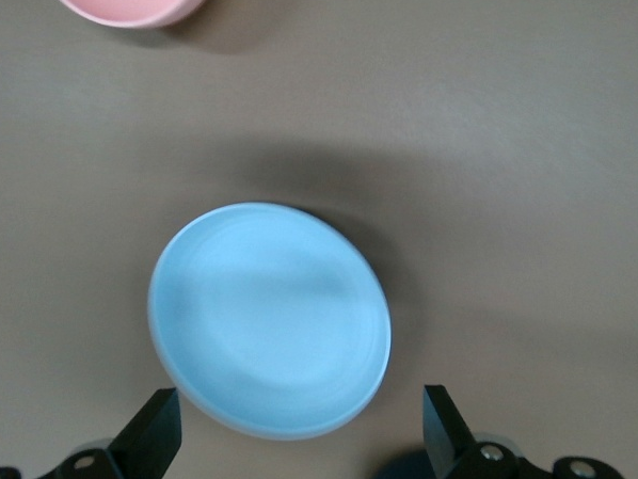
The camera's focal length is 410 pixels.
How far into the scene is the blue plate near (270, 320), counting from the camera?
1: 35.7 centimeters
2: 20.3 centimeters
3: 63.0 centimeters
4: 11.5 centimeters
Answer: 1
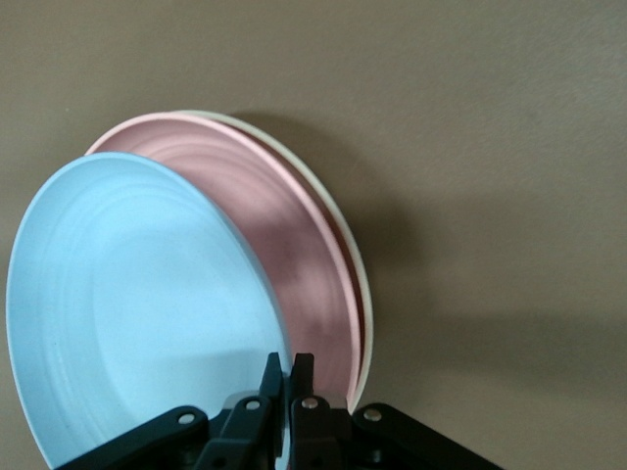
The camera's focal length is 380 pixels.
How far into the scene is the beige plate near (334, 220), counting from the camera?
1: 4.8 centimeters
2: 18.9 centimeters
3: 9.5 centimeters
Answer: 2
